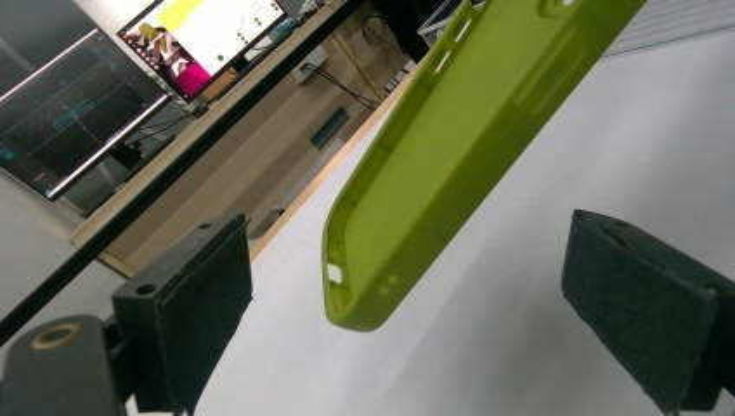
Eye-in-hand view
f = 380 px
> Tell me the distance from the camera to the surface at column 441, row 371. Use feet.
0.6
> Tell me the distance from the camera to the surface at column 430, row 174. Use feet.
0.4
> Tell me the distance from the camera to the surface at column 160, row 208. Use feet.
4.2
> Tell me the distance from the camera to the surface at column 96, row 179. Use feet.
5.9
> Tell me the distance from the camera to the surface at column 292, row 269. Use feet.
1.2
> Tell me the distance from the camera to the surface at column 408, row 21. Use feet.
4.6
